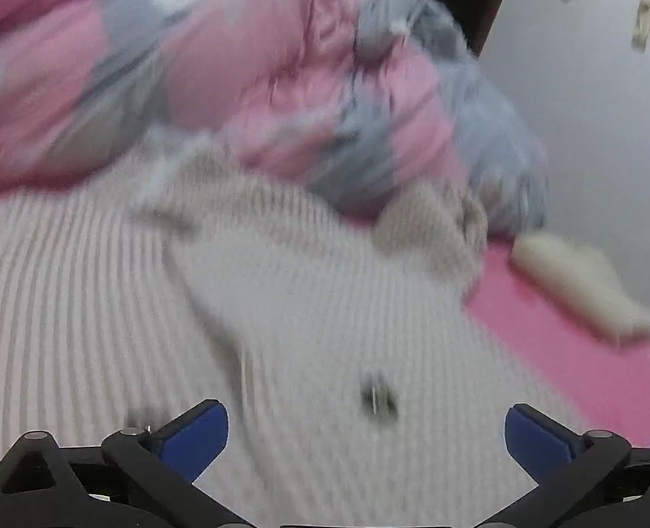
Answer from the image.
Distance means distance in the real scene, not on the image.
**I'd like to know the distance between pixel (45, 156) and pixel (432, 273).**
453 millimeters

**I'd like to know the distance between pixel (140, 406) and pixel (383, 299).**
256 millimeters

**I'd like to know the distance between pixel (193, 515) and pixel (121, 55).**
509 millimeters

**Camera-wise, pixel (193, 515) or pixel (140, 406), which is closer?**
pixel (193, 515)

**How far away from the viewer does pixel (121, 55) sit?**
432 millimeters

